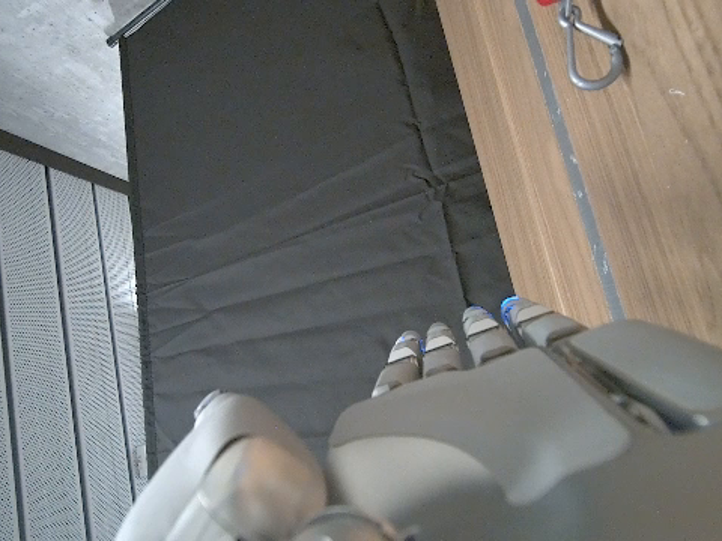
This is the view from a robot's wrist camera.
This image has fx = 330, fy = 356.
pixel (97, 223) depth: 59.6 inches
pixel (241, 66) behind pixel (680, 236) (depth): 26.0 inches
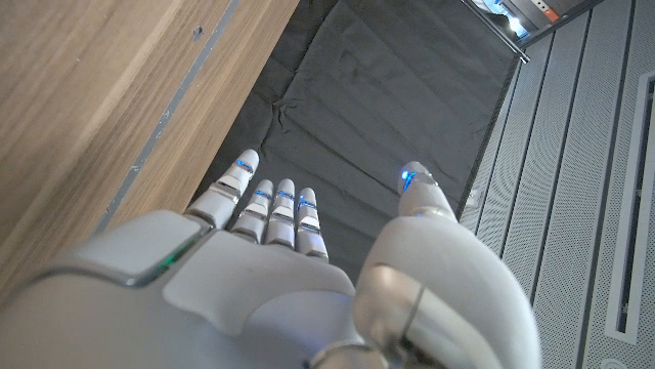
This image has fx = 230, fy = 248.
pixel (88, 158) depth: 7.0 inches
